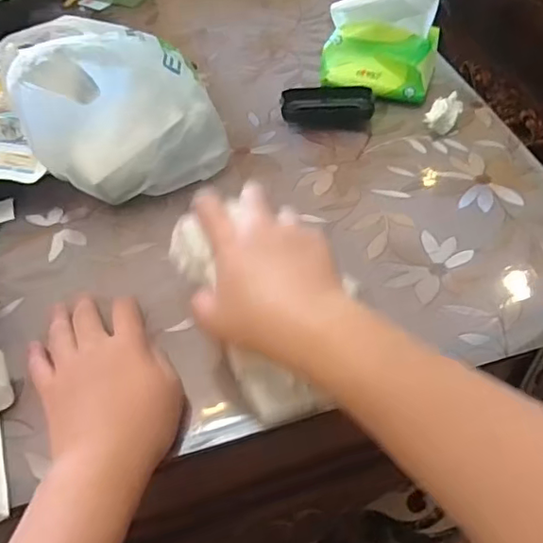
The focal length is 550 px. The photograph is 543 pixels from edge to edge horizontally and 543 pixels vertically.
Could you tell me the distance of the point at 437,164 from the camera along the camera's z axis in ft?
1.924

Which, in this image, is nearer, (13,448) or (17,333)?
(13,448)

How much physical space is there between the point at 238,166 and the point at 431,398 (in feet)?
1.218

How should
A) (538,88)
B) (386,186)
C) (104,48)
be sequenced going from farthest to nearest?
(538,88) > (386,186) > (104,48)

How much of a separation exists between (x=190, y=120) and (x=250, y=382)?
296 mm

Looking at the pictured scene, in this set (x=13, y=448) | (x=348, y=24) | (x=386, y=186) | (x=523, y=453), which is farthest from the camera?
(x=348, y=24)

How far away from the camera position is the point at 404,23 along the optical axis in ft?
2.077

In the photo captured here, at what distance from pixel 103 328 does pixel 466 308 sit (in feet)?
0.993

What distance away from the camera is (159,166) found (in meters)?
0.564

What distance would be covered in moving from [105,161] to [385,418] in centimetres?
37.3

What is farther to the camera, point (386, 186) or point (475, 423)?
point (386, 186)

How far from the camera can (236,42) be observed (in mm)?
791

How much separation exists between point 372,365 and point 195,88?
1.210 feet

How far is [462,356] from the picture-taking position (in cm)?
43.9

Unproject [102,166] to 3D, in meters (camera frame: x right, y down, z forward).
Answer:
(-0.166, -0.104, 0.548)

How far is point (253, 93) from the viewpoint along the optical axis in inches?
27.85

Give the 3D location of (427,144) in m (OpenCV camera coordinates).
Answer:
(0.179, -0.147, 0.611)

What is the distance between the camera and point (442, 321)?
1.514 ft

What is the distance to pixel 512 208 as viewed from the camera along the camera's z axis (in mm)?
535

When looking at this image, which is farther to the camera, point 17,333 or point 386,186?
point 386,186

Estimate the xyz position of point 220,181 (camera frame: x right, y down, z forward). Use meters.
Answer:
(-0.055, -0.099, 0.600)

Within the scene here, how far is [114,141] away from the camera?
1.747ft

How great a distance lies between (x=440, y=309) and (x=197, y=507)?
39.1cm
